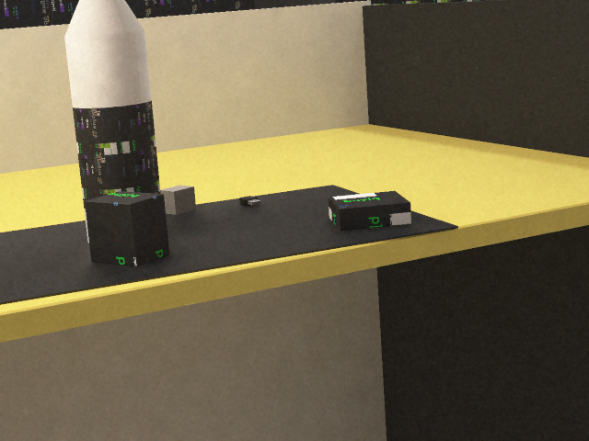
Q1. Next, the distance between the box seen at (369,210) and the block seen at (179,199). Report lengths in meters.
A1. 0.278

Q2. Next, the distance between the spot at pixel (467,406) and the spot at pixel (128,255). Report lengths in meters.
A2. 1.026

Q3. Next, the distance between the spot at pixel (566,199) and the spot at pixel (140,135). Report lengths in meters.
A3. 0.509

